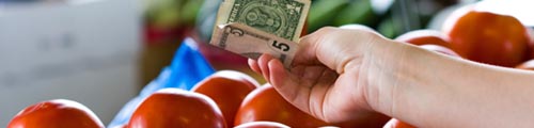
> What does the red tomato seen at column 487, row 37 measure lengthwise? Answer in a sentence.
The longest side of the red tomato seen at column 487, row 37 is approximately 9 centimetres.
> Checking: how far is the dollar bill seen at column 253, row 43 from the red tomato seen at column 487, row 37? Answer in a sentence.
As the crow flies, the dollar bill seen at column 253, row 43 to the red tomato seen at column 487, row 37 is 39 centimetres.
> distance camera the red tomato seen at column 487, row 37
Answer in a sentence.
The image puts the red tomato seen at column 487, row 37 at a depth of 132 centimetres.
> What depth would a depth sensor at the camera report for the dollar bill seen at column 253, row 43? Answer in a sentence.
The distance from the camera to the dollar bill seen at column 253, row 43 is 101 centimetres.
